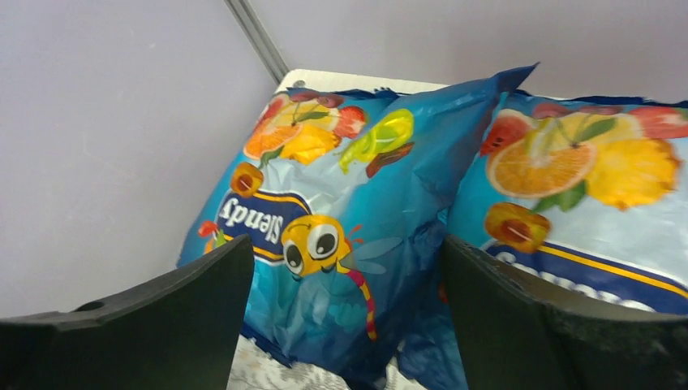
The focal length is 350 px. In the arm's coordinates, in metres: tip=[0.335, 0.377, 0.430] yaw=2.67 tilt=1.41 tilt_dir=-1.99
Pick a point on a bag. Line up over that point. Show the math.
Bag: pixel (333, 191)
Going straight down, the gripper lands at: (357, 256)
Offset right in the image ≈ -0.016 m
Offset up in the image ≈ 0.041 m
Image right, in the arm's axes = (cos(yaw), sin(yaw)) = (cos(2.67), sin(2.67)) = (-0.891, 0.454)
Image up, in the arm's axes = (-sin(yaw), cos(yaw)) = (-0.454, -0.891)
Move = offset right × image right + offset up × image up = -0.016 × (-0.891, 0.454) + 0.041 × (-0.454, -0.891) = (-0.004, -0.044) m
Target = tip + move = (0.335, 0.377) + (-0.004, -0.044) = (0.331, 0.333) m
Length of the move = √((-0.004)² + (-0.044)²) = 0.044 m
Lined up to begin with (within 0.02 m)? 0.044 ≥ 0.02, so no
